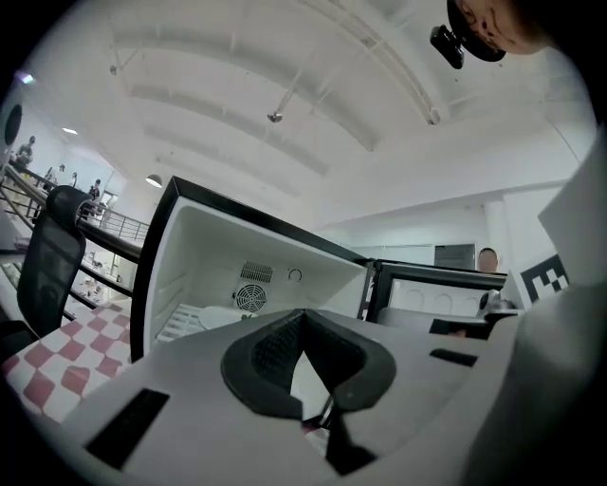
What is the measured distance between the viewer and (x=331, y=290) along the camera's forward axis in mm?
360

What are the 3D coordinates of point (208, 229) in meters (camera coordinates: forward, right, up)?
(0.204, -0.152, 0.020)

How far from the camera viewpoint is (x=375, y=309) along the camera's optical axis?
0.825ft

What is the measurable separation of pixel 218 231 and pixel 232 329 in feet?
0.586

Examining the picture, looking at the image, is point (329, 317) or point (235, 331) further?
point (329, 317)

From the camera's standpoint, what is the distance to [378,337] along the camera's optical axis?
6.2 cm

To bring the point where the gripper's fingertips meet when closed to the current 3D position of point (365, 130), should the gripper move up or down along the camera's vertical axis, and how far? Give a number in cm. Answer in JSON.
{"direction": "up", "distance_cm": 188.7}

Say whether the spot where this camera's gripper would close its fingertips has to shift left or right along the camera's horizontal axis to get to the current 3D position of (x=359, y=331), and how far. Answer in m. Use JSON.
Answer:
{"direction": "right", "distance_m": 0.024}

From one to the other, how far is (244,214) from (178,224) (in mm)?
87

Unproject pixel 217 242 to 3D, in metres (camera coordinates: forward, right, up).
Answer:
(0.329, -0.215, -0.003)

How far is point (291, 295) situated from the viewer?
1.408ft

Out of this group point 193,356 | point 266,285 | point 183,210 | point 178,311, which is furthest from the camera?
point 266,285

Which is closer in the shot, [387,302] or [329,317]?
[329,317]

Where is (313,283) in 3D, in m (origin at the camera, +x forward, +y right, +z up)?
(0.425, 0.031, -0.128)

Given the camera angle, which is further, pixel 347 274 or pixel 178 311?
pixel 347 274

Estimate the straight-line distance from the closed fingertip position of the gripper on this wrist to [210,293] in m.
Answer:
0.323

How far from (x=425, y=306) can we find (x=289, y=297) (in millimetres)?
351

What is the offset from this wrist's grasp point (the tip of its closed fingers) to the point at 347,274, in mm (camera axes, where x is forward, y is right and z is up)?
(225, 100, -28)

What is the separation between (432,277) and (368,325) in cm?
23.9

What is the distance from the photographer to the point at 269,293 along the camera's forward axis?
1.288ft

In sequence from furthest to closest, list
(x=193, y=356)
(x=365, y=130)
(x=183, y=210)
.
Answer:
(x=365, y=130)
(x=183, y=210)
(x=193, y=356)

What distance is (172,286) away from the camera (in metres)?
0.177

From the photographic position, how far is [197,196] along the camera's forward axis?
148 millimetres

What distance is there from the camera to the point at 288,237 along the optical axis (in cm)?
21.1

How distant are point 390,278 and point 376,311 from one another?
7.2 cm

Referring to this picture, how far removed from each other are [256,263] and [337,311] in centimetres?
24.5

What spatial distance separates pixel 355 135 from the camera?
2058 millimetres
